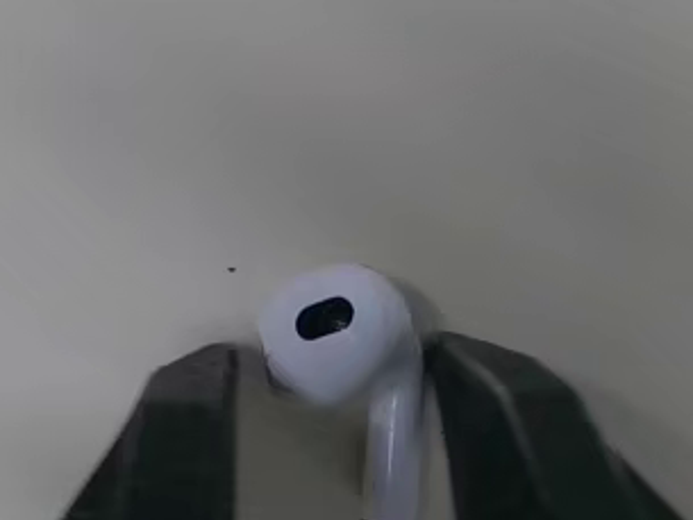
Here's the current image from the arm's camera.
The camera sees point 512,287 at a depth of 10.6 centimeters.
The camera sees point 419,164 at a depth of 10.7 centimeters.
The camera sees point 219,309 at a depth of 10.4 centimeters.
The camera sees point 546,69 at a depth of 10.9 centimeters.
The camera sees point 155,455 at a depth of 7.2 centimeters.
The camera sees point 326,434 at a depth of 10.0 centimeters.
